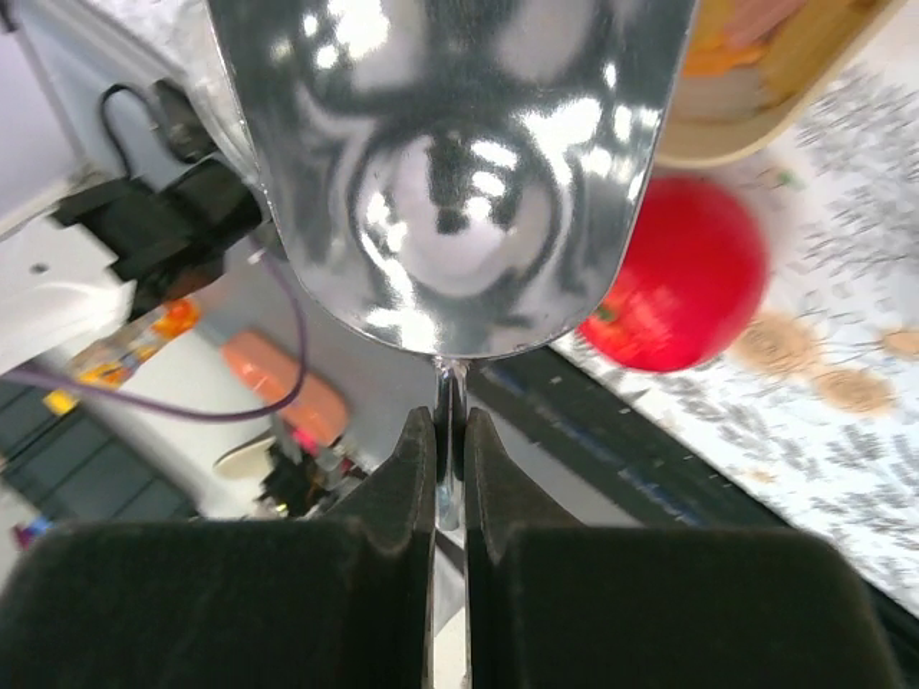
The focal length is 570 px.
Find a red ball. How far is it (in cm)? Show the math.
Position in the image: (687, 290)
Edge pixels: (643, 369), (729, 192)
Size in the image = √((729 − 643)² + (369 − 192)²) = 197 px
True size ≈ 7.5 cm
Depth = focal length × true size / size in the image = 570 × 7.5 / 197 = 21.7 cm
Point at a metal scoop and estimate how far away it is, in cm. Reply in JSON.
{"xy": [454, 150], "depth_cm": 10.0}
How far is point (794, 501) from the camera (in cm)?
33.7
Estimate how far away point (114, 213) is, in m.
0.364
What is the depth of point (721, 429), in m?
0.331
